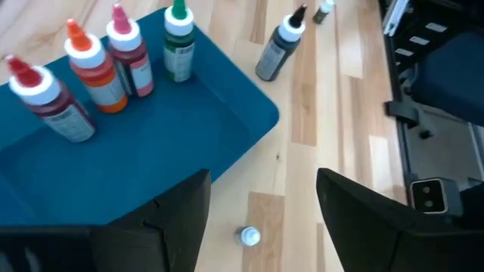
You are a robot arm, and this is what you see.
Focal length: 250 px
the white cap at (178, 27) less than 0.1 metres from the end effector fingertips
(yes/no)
No.
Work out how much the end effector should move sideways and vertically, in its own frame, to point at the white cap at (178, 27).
0.075 metres to the left, 0.076 metres up.
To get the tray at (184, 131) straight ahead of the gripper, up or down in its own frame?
Down.
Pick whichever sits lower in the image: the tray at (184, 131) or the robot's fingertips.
The robot's fingertips.
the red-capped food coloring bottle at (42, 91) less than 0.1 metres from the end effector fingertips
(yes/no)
No.
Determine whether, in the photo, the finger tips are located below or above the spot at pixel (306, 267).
Above.
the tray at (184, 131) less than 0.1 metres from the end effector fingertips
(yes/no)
No.
